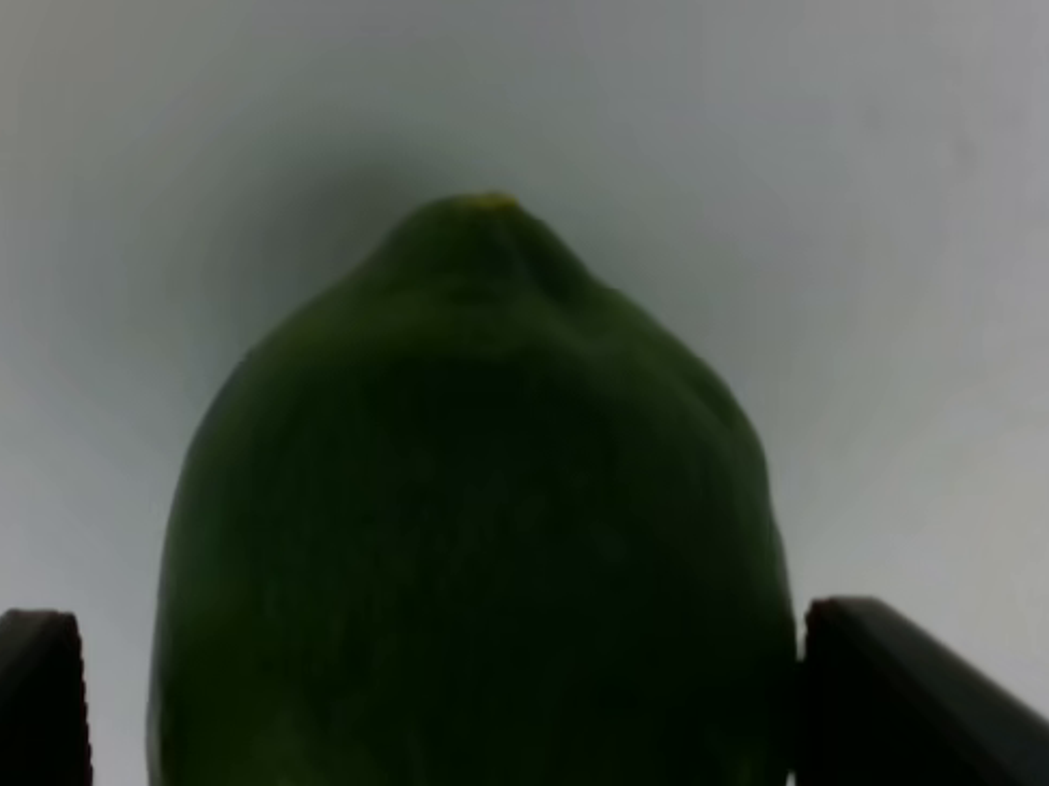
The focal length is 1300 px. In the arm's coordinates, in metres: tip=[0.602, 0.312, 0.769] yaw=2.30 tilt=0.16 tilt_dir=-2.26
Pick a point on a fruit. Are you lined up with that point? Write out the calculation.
Fruit: pixel (474, 560)
Going straight down, the gripper lands at: (435, 528)
Offset right in the picture: about 0.002 m
Offset up in the picture: about 0.021 m (measured in the arm's xy plane; from this camera angle, the point appears below the landing spot)
Picture right, in the arm's axes = (cos(yaw), sin(yaw)) = (cos(2.30), sin(2.30)) = (-0.666, 0.746)
Picture up, in the arm's axes = (-sin(yaw), cos(yaw)) = (-0.746, -0.666)
Move = offset right * picture right + offset up * picture up = 0.002 * (-0.666, 0.746) + 0.021 * (-0.746, -0.666) = (-0.017, -0.012) m
Target = tip + move = (0.602, 0.312) + (-0.017, -0.012) = (0.585, 0.300) m
Distance to move = sqrt((-0.017)^2 + (-0.012)^2) = 0.021 m
Lined up (within 0.02 m)? 0.021 >= 0.02, so no
